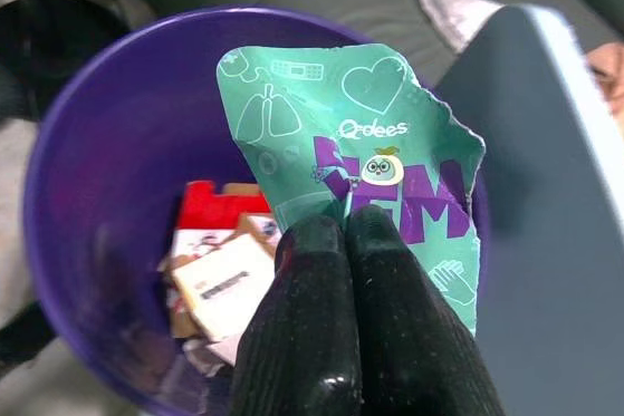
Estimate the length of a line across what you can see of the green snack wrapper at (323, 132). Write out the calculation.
True size ≈ 8.0 cm
Opposite edges: (216, 74), (470, 211)
Size in pixels = √((470 - 216)² + (211 - 74)²) = 289 px
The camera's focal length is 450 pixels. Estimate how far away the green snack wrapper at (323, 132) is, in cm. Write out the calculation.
Distance from the camera = focal length × true size / size in pixels = 450 × 8.0 / 289 = 12.5 cm
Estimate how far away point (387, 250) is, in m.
0.08
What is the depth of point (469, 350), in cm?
6.1
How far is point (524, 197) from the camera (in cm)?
31.5
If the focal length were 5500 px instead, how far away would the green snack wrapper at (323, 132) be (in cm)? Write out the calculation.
Distance from the camera = focal length × true size / size in pixels = 5500 × 8.0 / 289 = 152.2 cm
